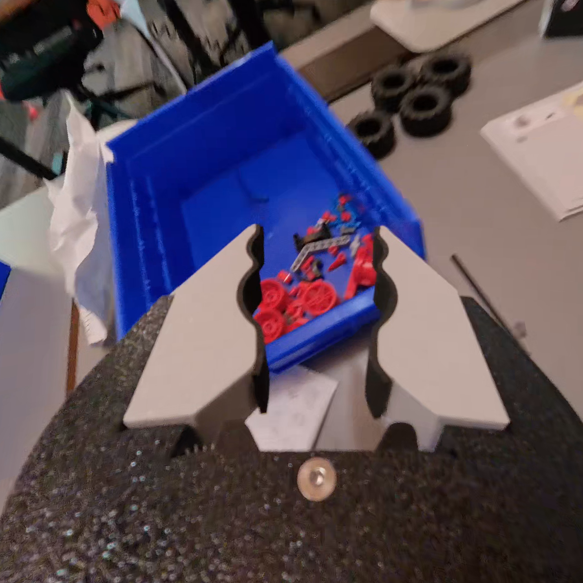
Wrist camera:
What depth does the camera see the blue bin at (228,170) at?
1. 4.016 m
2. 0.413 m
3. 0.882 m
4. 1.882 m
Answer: 2
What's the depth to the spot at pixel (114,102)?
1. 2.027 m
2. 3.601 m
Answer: 1
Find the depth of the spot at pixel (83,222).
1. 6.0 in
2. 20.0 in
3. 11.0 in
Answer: 3
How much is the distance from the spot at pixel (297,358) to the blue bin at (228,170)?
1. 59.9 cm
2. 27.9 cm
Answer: 2
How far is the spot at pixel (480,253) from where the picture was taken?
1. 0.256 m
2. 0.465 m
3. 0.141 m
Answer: 1
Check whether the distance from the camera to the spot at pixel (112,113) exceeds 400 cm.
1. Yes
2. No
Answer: 2
